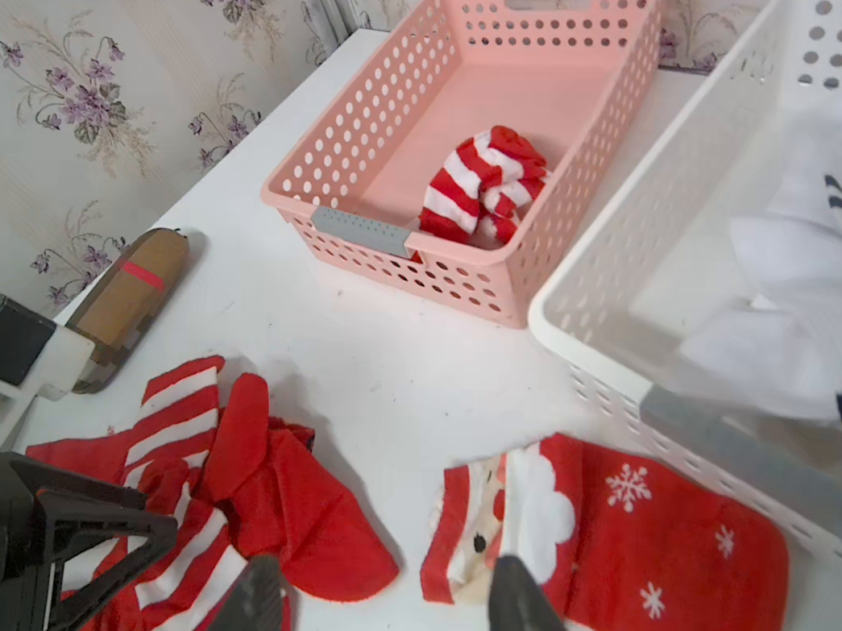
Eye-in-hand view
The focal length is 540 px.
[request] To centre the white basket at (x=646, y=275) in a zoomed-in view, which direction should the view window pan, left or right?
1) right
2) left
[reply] 1)
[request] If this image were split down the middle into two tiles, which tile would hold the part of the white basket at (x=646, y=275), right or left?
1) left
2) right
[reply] 2)
